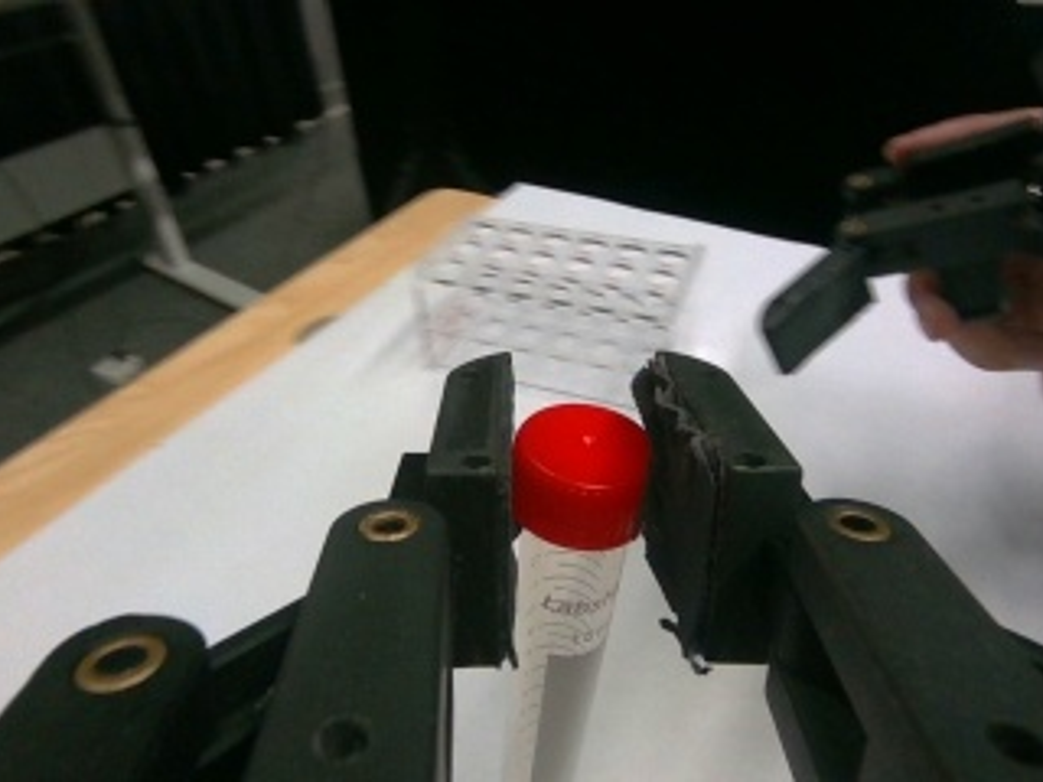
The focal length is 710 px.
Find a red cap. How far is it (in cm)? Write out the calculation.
Position in the image: (578, 474)
Edge pixels: (580, 405), (580, 549)
Apparent size = 549 - 405 = 144 px
Physical size ~ 1.9 cm
Distance = focal length * physical size / apparent size = 710 * 1.9 / 144 = 9.4 cm
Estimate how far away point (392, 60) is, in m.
1.393
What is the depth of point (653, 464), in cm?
9.2
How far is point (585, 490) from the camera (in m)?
0.085
